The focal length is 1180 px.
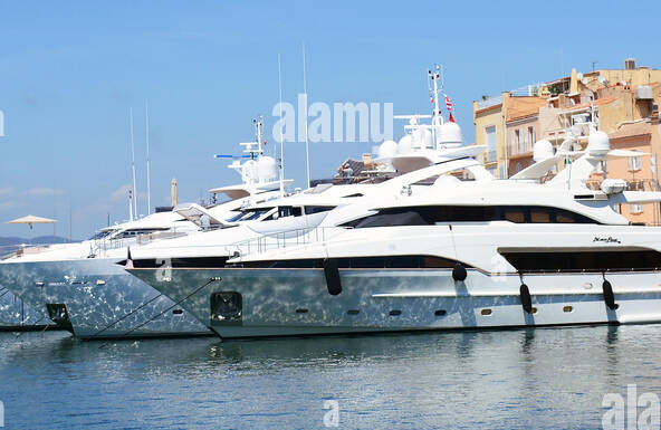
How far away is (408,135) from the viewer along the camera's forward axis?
158 ft

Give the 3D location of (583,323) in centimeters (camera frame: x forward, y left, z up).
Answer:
(3796, -808, -346)

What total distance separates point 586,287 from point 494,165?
39.2 m

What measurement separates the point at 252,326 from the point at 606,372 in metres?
12.3

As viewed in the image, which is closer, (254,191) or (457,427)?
(457,427)

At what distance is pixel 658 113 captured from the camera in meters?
63.8

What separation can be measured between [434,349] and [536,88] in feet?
158

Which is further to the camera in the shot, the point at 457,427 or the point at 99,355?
the point at 99,355

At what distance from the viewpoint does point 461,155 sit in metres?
43.3

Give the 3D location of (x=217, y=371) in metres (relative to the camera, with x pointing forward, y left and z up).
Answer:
(28.66, 2.73, -3.76)

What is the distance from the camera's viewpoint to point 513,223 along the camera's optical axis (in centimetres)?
3720

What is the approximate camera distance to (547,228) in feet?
123

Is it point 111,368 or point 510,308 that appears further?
point 510,308

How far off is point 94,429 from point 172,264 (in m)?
16.6

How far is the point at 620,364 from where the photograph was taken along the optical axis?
27.8 metres

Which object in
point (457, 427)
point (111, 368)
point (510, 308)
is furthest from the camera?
point (510, 308)

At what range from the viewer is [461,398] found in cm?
2284

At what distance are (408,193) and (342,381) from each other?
40.0 ft

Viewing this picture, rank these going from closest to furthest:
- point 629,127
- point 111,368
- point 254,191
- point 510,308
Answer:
point 111,368 < point 510,308 < point 254,191 < point 629,127

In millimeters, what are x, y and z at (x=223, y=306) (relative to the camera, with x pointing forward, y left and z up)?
(35142, 3155, -2704)

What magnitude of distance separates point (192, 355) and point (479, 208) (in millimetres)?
10275

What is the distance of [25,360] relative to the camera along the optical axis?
1380 inches

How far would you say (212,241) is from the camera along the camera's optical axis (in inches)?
1462
